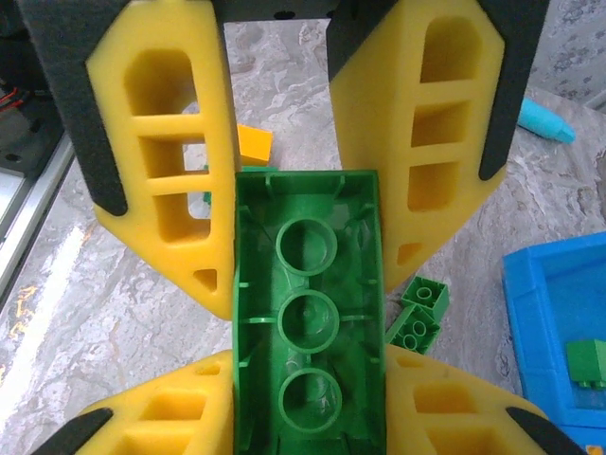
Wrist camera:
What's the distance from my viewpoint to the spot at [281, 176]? Maybe 8 cm.
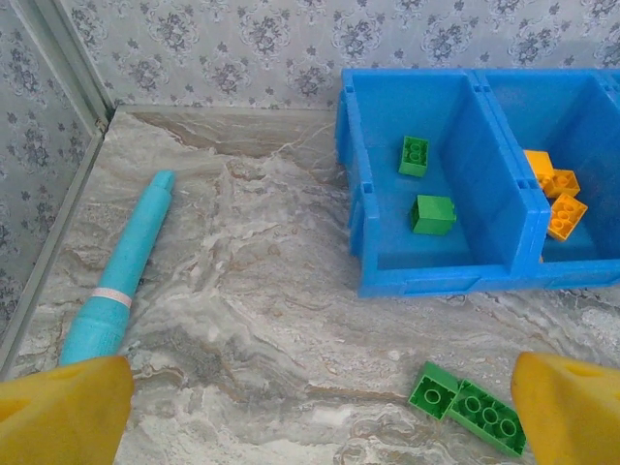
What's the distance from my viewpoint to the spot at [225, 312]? Maybe 38 cm.
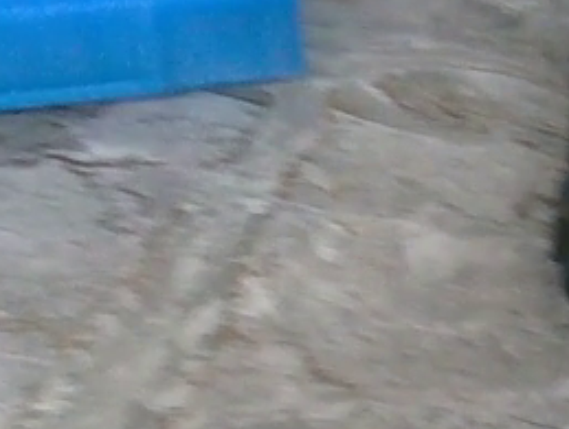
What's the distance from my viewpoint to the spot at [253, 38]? Maybe 24 cm.
